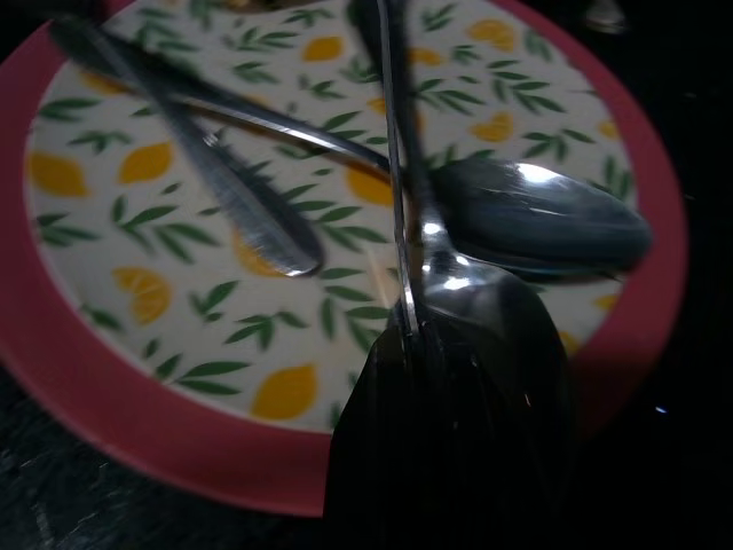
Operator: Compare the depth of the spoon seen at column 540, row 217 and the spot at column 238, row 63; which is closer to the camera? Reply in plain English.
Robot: Looking at the spoon seen at column 540, row 217 and the spot at column 238, row 63, what sits nearer the lens is the spoon seen at column 540, row 217.
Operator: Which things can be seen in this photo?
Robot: A patterned plate, metal spoons and other metal cutlery, a dark surface and a dark gripper can be seen.
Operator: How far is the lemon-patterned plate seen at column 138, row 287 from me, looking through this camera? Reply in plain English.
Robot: The z-distance from the camera to the lemon-patterned plate seen at column 138, row 287 is 11.5 centimeters.
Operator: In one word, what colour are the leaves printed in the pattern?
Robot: Green
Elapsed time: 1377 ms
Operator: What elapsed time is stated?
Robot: The stated elapsed time is 1377 ms.
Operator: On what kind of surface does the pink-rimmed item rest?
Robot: The pink-rimmed item rests on a dark surface.
